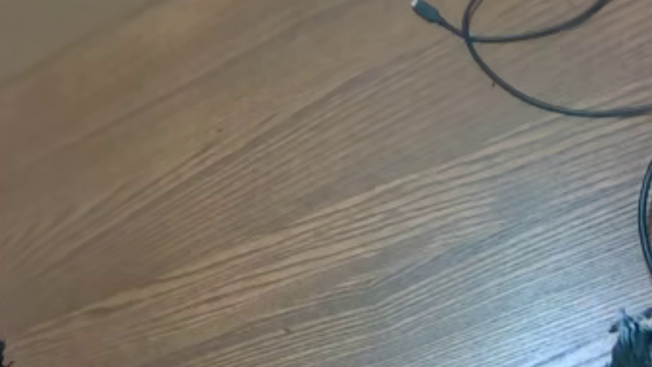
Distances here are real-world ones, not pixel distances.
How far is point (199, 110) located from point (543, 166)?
1.148 ft

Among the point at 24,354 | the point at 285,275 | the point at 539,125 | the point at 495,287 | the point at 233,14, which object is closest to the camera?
the point at 495,287

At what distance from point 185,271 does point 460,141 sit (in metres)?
0.268

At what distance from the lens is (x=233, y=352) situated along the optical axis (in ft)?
1.683

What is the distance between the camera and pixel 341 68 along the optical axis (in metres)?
0.591

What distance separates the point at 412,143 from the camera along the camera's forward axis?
525 millimetres

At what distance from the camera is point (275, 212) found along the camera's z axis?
554mm

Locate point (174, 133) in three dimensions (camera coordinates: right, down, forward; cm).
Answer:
(-16.0, -5.3, 65.0)

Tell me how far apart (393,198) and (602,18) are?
0.733 feet

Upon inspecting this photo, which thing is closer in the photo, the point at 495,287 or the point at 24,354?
the point at 495,287

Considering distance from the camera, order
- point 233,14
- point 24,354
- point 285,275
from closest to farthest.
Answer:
point 285,275 → point 24,354 → point 233,14

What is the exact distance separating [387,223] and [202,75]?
0.288m

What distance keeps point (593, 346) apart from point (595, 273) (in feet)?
0.155

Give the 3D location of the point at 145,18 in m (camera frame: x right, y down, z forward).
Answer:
(-0.226, -0.207, 0.758)

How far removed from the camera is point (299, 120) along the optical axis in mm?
586

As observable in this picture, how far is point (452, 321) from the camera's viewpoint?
451mm

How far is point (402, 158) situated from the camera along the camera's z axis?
52.2cm

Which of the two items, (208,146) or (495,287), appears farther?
(208,146)

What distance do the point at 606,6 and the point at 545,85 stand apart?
8.5 cm

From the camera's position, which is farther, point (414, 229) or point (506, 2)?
point (506, 2)

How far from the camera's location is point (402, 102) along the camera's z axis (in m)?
0.545

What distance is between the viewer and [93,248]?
627 mm

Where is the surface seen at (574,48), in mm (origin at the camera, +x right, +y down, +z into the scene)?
(199, -108, 498)
